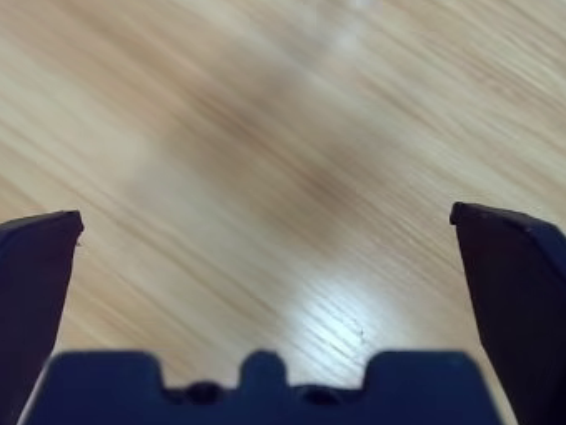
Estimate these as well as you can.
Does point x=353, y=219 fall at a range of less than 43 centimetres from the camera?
Yes
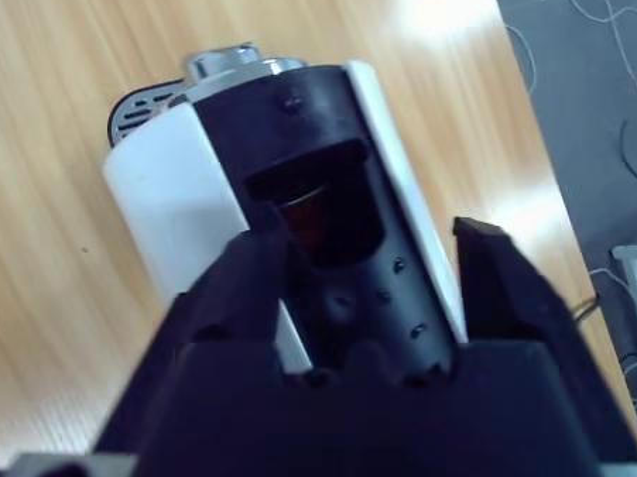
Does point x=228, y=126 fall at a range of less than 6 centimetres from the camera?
No
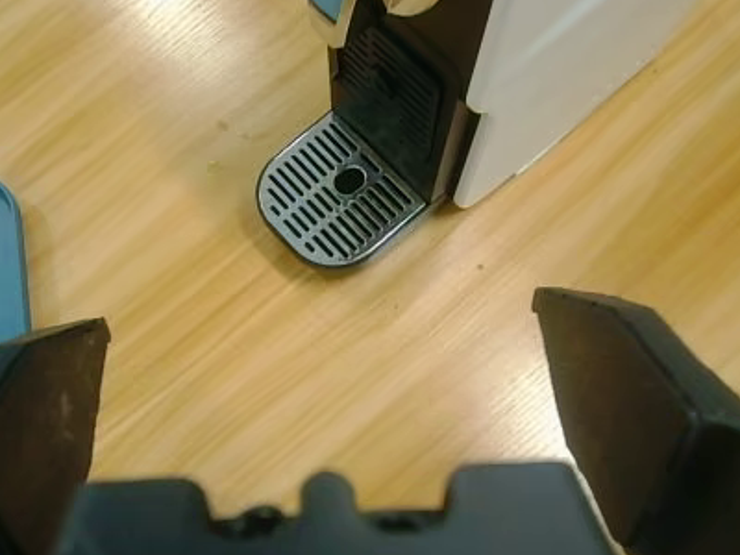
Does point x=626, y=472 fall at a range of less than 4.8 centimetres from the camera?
No
